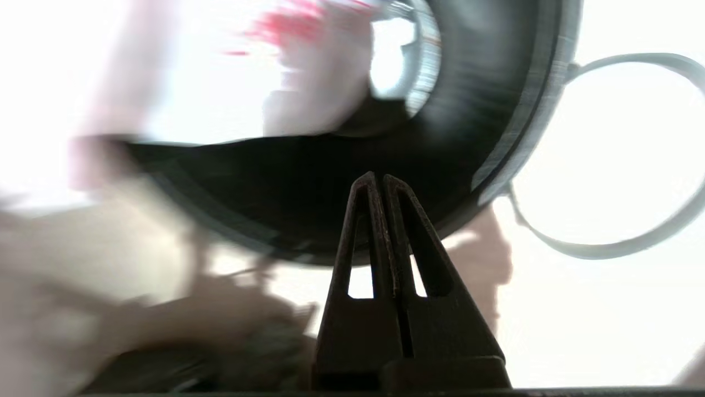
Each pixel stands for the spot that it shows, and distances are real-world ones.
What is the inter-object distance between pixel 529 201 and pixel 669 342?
0.315 meters

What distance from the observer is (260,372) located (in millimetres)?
525

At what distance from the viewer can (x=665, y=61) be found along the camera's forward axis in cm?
39.2

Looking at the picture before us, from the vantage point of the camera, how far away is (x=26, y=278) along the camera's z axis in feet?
1.903

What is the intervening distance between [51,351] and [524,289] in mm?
808

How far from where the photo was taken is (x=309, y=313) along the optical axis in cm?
54.8

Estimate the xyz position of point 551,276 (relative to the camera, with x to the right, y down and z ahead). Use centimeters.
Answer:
(27.6, 10.7, 49.1)

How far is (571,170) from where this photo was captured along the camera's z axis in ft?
1.449

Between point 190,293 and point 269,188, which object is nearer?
point 269,188

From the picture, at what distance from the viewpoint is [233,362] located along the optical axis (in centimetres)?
56.9

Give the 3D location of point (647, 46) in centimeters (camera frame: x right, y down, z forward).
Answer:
(32.4, -16.7, 38.9)

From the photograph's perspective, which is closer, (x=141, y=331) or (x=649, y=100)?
(x=649, y=100)

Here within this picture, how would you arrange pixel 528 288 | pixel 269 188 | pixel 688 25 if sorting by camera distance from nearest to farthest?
pixel 269 188, pixel 688 25, pixel 528 288

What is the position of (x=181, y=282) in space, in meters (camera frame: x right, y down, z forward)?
(-0.267, 0.130, 0.554)

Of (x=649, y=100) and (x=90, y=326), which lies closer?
(x=649, y=100)

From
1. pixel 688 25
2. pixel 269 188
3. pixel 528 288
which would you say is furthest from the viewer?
pixel 528 288

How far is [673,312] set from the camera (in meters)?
0.496

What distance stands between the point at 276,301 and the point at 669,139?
558 millimetres

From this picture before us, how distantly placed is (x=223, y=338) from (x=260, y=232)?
1.494ft

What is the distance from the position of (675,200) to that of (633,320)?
7.20 inches

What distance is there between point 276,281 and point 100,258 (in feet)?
0.935

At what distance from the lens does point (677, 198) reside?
442 millimetres

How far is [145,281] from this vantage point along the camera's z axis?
0.561m
